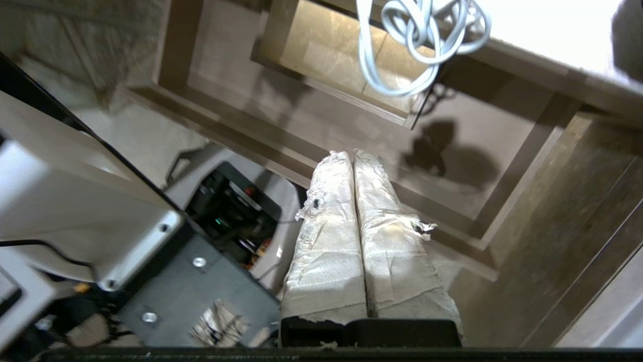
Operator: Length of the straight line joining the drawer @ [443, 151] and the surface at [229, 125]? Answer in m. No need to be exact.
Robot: approx 0.55 m
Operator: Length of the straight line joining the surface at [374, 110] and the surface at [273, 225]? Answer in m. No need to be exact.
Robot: approx 0.47 m
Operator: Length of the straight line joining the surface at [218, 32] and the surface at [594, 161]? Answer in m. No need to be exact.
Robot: approx 0.96 m
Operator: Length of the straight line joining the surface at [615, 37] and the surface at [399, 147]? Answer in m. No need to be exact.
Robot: approx 0.62 m
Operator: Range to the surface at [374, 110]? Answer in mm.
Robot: It's about 845 mm away.
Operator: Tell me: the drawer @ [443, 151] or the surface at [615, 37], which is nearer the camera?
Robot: the surface at [615, 37]
